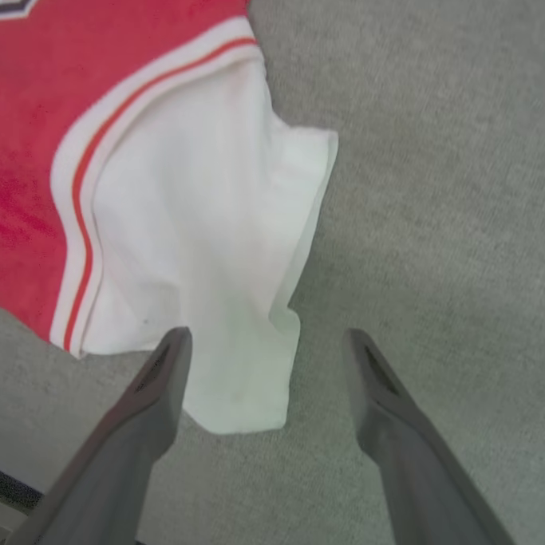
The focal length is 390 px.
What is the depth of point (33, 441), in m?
0.184
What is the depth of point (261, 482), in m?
0.168
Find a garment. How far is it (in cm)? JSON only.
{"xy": [72, 165], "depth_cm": 14.9}
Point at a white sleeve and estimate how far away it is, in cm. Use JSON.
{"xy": [214, 179], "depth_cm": 15.1}
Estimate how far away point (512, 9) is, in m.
0.170
